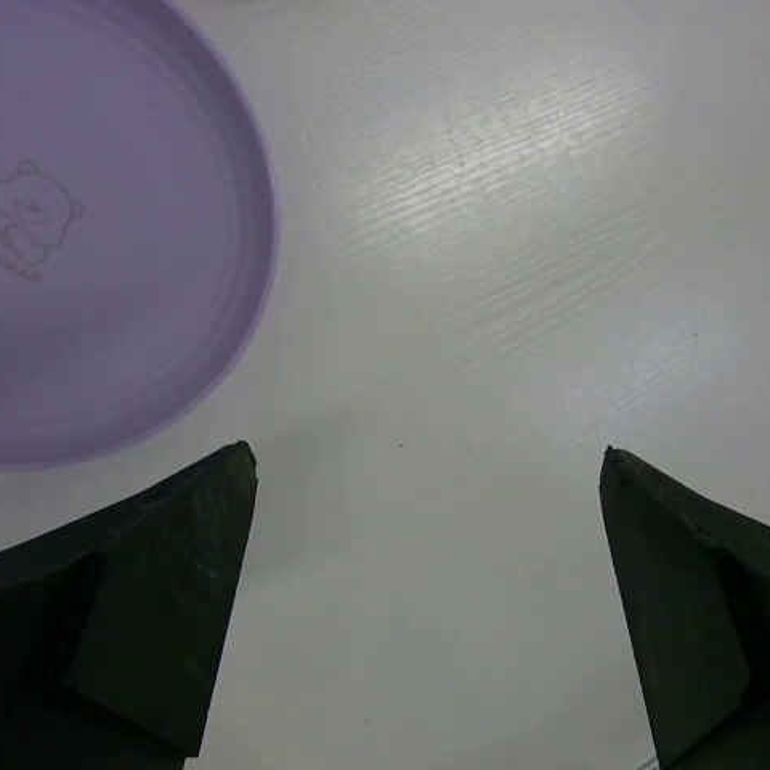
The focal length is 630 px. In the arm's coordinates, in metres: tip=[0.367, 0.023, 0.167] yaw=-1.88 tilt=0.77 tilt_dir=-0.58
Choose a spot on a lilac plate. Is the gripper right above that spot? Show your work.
Lilac plate: pixel (109, 217)
Where the gripper would land: (363, 382)
Error right in the picture: about -0.102 m
Error up in the picture: about 0.074 m
Picture right, in the arm's axes = (cos(yaw), sin(yaw)) = (cos(-1.88), sin(-1.88)) = (-0.304, -0.953)
Picture up, in the arm's axes = (-sin(yaw), cos(yaw)) = (0.953, -0.304)
Move = error right * picture right + error up * picture up = -0.102 * (-0.304, -0.953) + 0.074 * (0.953, -0.304) = (0.102, 0.075) m
Target = tip + move = (0.367, 0.023) + (0.102, 0.075) = (0.469, 0.098) m
Length of the move = sqrt(0.102^2 + 0.075^2) = 0.127 m
Lined up (within 0.02 m)? 0.127 >= 0.02, so no
